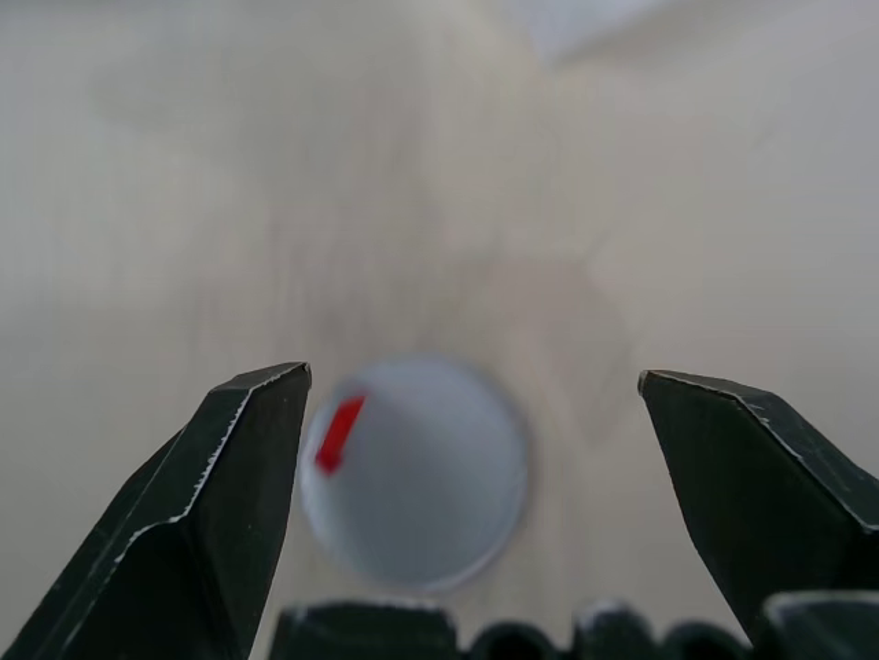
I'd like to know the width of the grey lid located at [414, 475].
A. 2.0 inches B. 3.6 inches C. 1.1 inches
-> A.
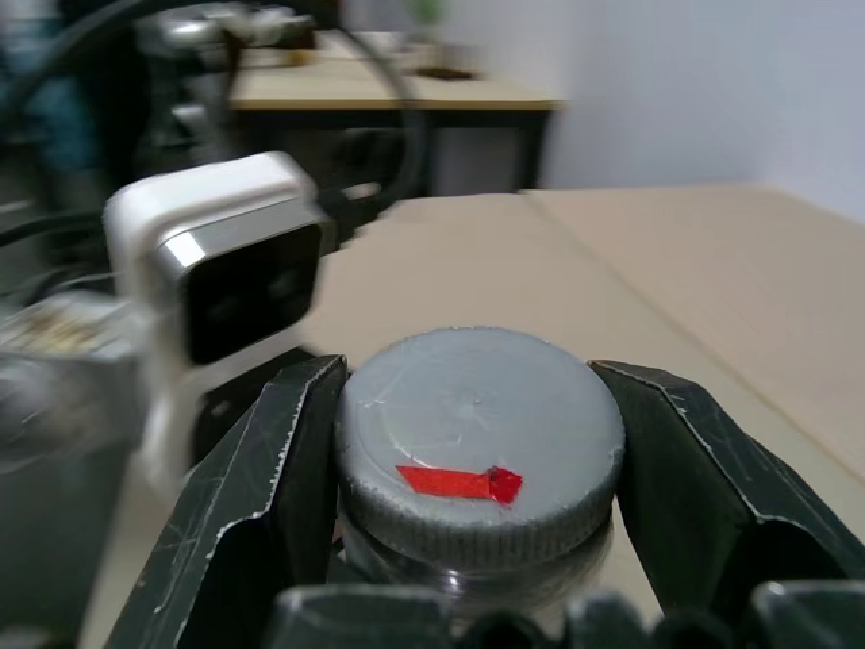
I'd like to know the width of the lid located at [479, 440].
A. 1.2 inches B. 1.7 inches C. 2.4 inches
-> B.
